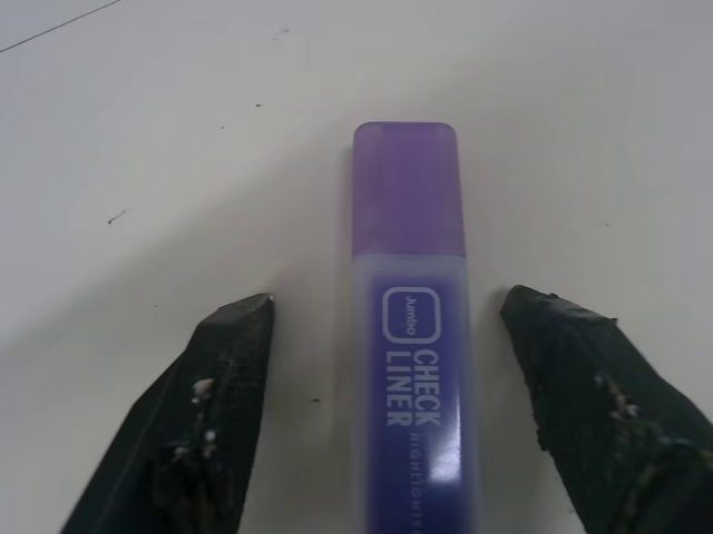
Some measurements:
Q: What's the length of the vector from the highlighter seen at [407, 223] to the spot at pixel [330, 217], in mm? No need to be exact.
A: roughly 24 millimeters
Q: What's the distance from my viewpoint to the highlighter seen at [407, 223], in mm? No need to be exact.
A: roughly 97 millimeters
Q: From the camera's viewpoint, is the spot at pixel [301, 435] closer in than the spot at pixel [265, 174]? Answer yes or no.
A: yes
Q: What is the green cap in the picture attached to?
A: The cap is purple, not green, and it is on a highlighter.
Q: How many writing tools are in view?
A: There is one writing tool in view.
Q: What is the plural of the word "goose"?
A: Geese
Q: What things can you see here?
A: A highlighter, two dark gripper fingers and a pale surface
